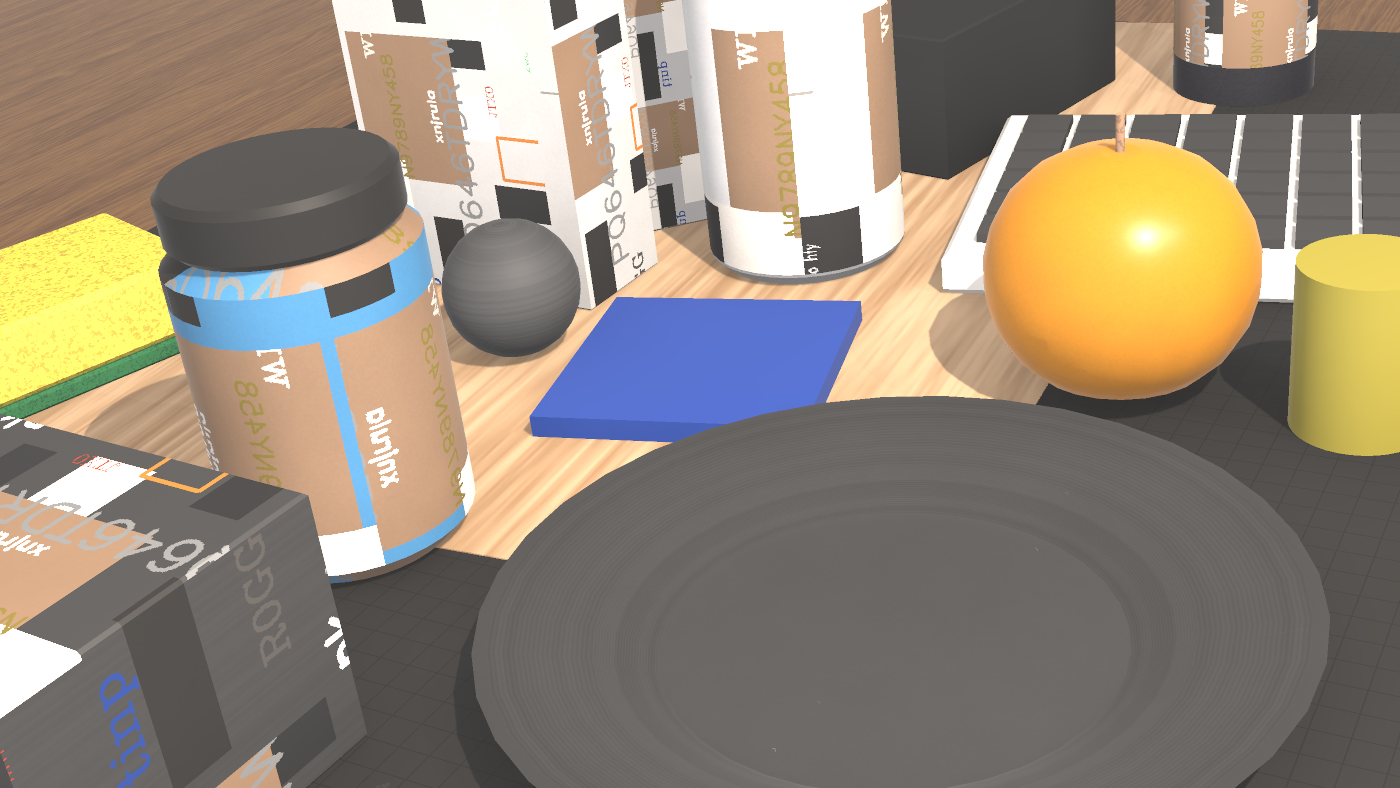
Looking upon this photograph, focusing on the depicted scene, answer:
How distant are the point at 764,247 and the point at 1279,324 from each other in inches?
6.31

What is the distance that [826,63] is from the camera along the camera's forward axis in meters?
0.538

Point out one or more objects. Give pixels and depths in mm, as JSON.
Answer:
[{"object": "ball", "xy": [511, 287], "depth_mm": 523}, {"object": "plate", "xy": [904, 610], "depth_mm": 400}]

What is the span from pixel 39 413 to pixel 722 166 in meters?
0.229

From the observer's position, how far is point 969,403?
45.8 cm

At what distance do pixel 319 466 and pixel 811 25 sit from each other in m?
0.210

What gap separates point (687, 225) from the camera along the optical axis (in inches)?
24.86

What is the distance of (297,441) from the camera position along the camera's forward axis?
41.9 centimetres

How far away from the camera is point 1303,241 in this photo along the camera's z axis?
1.713 ft

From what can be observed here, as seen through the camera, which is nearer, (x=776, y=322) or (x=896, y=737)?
(x=896, y=737)

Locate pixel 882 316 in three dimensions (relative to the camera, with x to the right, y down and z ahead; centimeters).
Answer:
(5.7, -2.4, 54.7)

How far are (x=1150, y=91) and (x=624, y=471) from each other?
13.94 inches

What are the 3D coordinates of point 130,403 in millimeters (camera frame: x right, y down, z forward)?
(-178, 3, 551)

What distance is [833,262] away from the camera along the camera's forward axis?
0.568m

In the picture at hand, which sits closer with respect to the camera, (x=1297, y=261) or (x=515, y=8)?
(x=1297, y=261)

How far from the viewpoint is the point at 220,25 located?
3.833 m

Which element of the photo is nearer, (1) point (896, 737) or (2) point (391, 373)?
(1) point (896, 737)

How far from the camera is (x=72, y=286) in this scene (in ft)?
1.839
